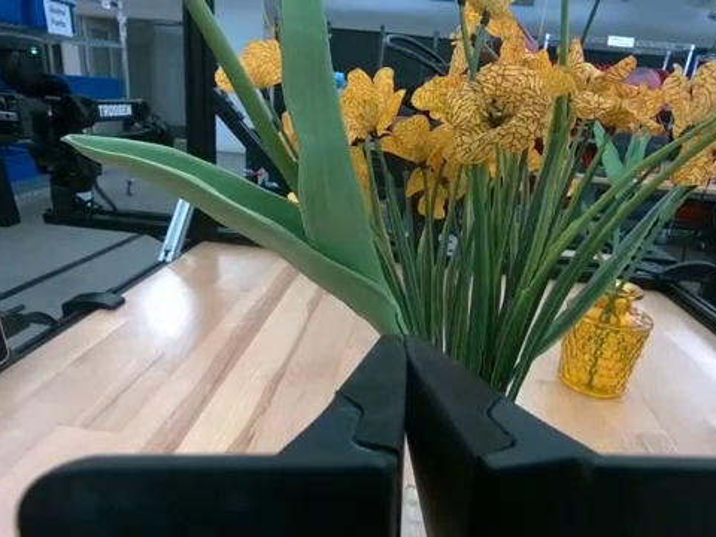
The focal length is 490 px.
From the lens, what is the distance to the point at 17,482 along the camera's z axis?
297mm

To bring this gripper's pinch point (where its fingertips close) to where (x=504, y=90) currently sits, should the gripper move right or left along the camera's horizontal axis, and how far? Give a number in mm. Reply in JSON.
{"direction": "right", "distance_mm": 35}

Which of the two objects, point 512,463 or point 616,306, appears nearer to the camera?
point 512,463

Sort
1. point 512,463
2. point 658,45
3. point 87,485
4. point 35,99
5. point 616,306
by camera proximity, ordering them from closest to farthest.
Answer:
point 87,485 < point 512,463 < point 616,306 < point 35,99 < point 658,45

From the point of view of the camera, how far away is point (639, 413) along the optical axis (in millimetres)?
419

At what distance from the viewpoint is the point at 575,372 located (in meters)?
0.441

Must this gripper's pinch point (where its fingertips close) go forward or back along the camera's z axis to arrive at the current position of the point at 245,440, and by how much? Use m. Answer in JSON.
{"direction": "forward", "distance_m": 0.241}

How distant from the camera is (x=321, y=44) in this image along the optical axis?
10.7 centimetres

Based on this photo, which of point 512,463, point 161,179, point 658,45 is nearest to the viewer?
point 512,463

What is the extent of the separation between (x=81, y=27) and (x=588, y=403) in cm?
447.3

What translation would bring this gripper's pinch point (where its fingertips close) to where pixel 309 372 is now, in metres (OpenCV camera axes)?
(-0.056, 0.077, 0.334)

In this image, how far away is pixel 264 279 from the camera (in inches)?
25.47

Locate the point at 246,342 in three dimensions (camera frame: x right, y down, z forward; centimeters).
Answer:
(-11.2, 7.5, 48.4)

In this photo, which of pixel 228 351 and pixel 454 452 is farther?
pixel 228 351

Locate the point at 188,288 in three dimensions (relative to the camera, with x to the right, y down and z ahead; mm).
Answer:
(-212, 25, 600)

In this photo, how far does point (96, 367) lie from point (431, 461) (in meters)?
0.423

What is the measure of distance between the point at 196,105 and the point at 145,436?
1.723 ft

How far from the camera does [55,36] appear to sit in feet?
11.325

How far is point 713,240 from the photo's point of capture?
141.21 inches

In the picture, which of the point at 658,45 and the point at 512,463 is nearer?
the point at 512,463

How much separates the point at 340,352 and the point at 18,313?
11.92 inches

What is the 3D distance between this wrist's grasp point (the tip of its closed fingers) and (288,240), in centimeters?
4.2

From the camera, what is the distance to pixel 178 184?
0.407 ft

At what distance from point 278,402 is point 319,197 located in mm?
309

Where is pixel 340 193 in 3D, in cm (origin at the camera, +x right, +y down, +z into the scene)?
(-0.4, -1.9, 12.1)

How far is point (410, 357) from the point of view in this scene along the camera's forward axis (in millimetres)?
92

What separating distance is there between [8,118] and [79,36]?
3.801 m
